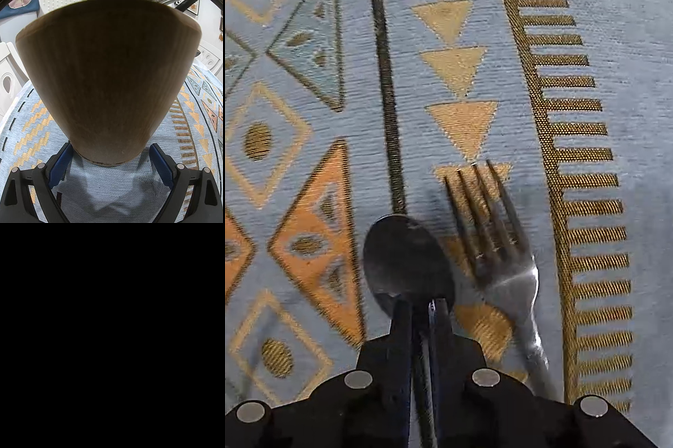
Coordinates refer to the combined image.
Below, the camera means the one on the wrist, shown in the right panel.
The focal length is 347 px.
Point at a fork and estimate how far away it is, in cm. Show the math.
Location: (500, 253)
Endpoints: (484, 294), (538, 272)
Size in pixels = sqrt((538 - 484)^2 + (294 - 272)^2) = 58 px
Physical size ≈ 2.2 cm
Distance = focal length * physical size / size in pixels = 347 * 2.2 / 58 = 13.2 cm
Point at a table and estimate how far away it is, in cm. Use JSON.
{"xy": [663, 51], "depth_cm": 11.5}
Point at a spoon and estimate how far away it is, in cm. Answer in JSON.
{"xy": [405, 261], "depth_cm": 12.7}
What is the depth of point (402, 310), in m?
0.12
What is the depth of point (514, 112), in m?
0.13
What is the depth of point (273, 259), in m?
0.14
